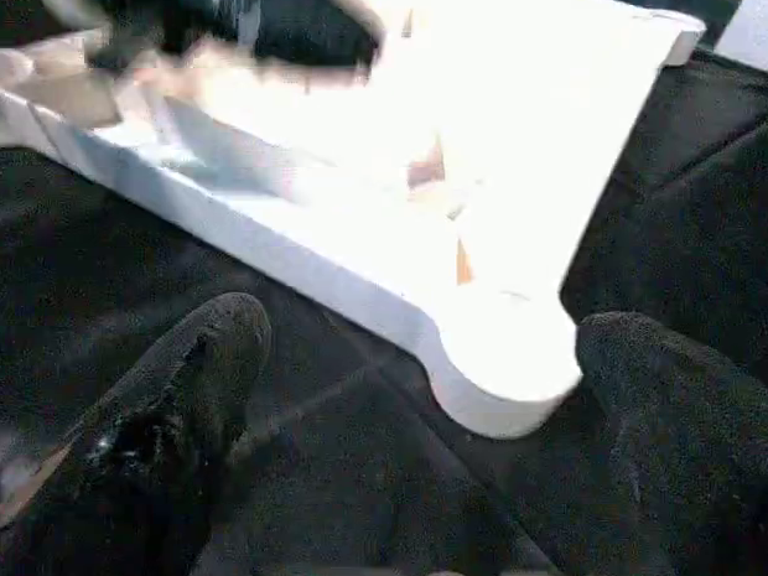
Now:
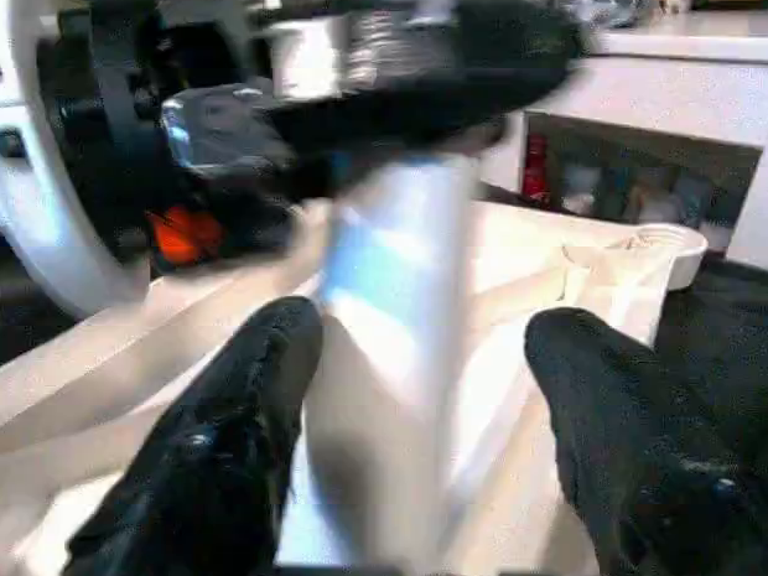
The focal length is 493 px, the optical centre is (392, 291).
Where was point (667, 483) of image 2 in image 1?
on the gripper
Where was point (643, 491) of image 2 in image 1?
on the gripper
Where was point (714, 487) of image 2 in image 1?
on the gripper
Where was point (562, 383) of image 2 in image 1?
on the gripper
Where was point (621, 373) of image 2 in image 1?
on the gripper
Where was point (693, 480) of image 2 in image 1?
on the gripper
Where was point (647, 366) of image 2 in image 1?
on the gripper
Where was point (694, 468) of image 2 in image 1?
on the gripper
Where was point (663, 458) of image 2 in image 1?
on the gripper
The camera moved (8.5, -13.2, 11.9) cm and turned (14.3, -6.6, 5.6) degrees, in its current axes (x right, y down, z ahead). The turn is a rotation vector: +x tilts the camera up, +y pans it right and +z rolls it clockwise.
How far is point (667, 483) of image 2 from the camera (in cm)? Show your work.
Match in image 1: it moves with the camera, so can't triangulate
Depth ≈ 6.7 cm
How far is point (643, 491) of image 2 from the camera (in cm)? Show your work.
Match in image 1: it moves with the camera, so can't triangulate
Depth ≈ 7.1 cm
